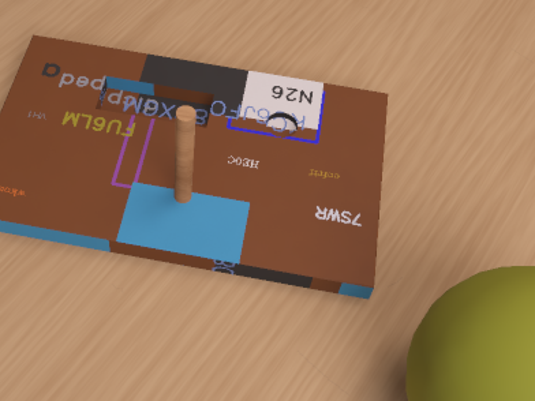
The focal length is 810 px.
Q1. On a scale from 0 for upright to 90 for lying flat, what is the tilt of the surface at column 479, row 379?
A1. 41°

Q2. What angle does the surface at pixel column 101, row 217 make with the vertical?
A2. 90°

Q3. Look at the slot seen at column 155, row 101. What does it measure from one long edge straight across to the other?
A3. 1.8 cm

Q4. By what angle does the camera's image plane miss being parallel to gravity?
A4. 56°

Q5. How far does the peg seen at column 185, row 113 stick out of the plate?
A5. 4.9 cm

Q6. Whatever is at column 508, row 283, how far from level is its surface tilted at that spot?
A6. 40°

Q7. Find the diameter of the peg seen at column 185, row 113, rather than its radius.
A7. 0.7 cm

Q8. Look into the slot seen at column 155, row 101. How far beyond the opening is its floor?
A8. 0.7 cm

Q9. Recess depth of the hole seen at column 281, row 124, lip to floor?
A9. 0.3 cm

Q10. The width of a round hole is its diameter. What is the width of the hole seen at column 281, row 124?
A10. 1.3 cm

